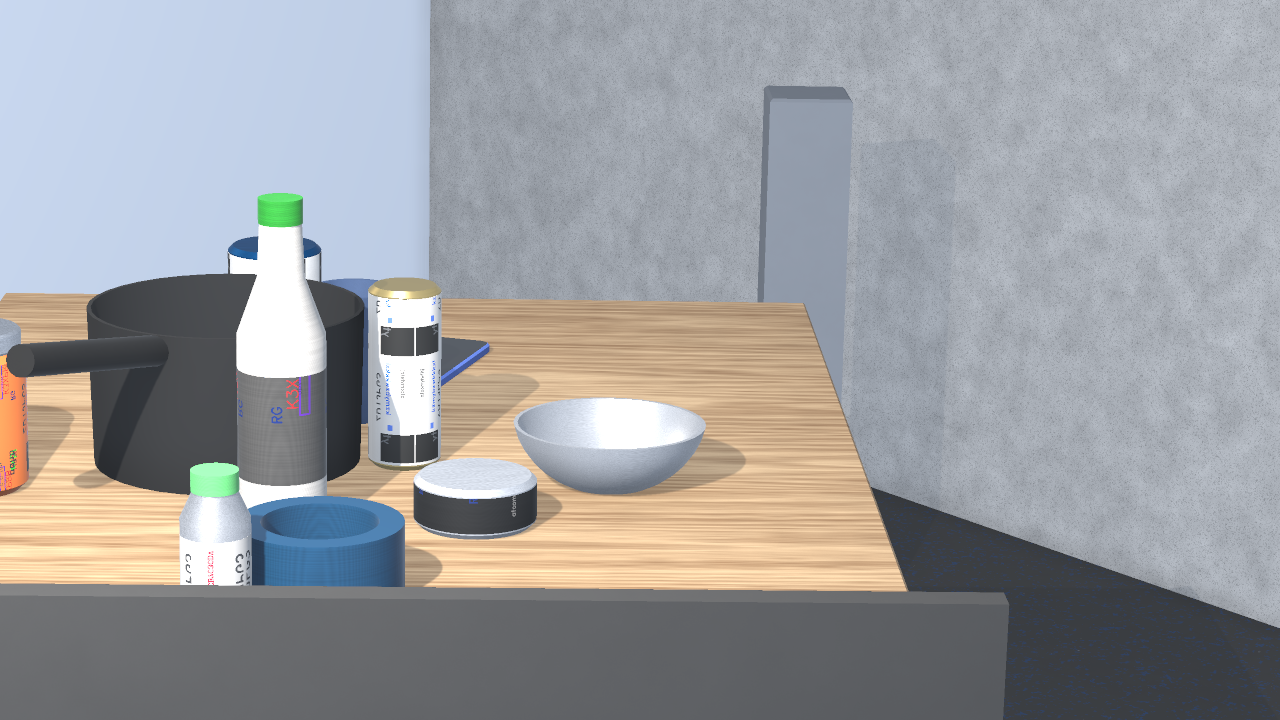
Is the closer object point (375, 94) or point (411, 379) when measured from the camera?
point (411, 379)

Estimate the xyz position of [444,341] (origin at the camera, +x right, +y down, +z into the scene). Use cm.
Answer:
(-16.3, -1.5, 260.8)

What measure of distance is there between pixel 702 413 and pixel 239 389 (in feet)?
1.542

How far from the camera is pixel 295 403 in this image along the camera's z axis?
2.082 metres

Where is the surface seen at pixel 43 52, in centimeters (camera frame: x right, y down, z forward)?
(-108.7, -56.0, 569.5)

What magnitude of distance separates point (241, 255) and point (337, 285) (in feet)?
0.322

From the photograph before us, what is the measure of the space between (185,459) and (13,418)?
12.2 cm

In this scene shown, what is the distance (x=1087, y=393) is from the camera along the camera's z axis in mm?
4994

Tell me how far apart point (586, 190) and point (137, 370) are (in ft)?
12.314

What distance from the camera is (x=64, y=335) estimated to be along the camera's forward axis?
263.3 centimetres

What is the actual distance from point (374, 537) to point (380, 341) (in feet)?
1.020

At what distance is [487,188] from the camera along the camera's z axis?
616.8 centimetres

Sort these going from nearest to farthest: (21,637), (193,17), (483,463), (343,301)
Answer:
(21,637), (483,463), (343,301), (193,17)

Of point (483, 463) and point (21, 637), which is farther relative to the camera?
point (483, 463)

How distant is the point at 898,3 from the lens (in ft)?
17.054

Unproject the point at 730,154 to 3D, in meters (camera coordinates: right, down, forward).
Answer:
(0.162, -0.367, 5.585)

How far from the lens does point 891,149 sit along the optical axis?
5262 mm

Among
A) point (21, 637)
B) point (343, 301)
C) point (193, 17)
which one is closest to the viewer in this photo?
point (21, 637)

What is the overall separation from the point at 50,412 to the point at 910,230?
3005 mm

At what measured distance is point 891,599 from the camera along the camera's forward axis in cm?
169.2

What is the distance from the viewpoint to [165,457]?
7.222ft

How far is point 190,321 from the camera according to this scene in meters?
2.361

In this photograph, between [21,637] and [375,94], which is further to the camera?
[375,94]
